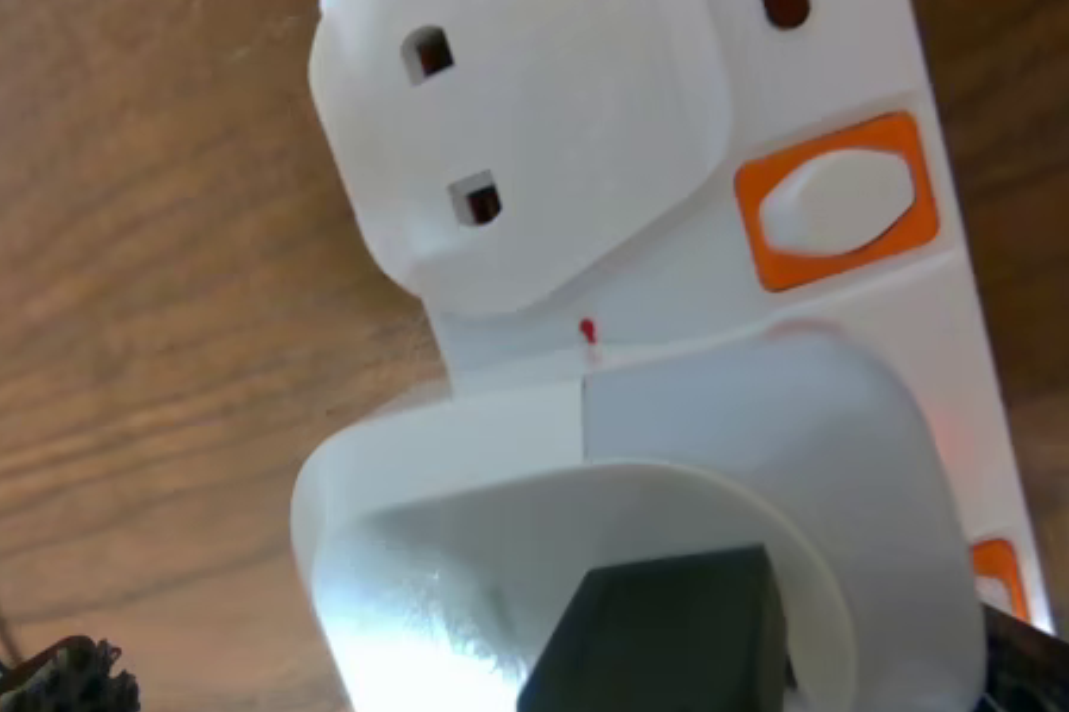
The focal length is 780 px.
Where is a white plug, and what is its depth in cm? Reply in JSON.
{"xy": [522, 96], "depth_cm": 9.2}
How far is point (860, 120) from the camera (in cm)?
8.7
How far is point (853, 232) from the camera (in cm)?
8.9
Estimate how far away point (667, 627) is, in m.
0.057
